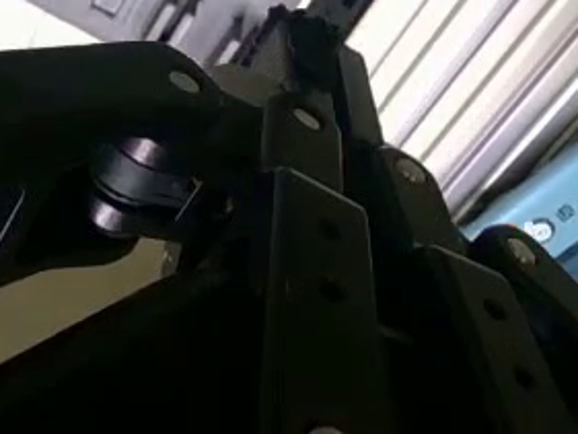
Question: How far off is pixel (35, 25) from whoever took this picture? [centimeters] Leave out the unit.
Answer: 41.5

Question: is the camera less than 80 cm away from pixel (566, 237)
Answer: Yep

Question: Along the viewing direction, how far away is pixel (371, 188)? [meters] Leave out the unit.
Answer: 0.119

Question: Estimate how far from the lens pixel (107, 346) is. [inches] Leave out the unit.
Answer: 3.0

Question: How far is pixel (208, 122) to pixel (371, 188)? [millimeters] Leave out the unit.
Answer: 27

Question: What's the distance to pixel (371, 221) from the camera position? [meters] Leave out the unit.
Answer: 0.115

